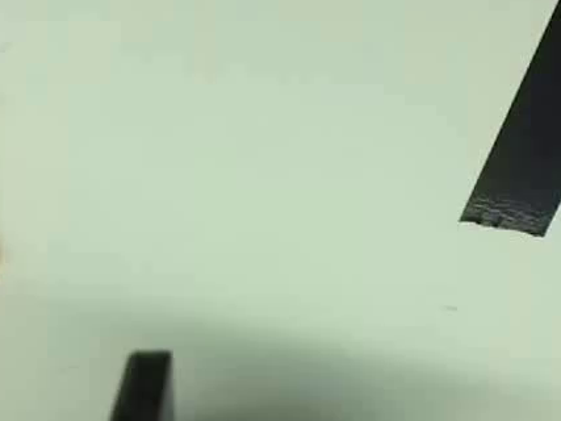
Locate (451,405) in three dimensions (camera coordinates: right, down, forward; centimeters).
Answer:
(9.2, 10.7, 52.3)

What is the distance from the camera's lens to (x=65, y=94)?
38.7cm

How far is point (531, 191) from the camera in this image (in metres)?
0.470

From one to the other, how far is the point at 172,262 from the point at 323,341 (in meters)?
0.093

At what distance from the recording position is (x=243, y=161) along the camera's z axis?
42.1cm

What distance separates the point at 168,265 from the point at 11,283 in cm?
7.0

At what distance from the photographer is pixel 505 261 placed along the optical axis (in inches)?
19.12

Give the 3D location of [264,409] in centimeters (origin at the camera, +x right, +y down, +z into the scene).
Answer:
(-0.8, 10.3, 49.0)

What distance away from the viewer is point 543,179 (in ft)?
1.538

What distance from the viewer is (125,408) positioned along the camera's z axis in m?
0.134

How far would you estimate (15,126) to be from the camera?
38.7cm

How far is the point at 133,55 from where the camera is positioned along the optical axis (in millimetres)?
387

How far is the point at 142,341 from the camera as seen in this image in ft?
1.481

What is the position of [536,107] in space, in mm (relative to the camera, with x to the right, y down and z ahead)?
(116, -47, 449)

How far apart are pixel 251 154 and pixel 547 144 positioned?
0.470 ft

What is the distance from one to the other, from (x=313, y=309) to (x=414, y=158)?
88 mm
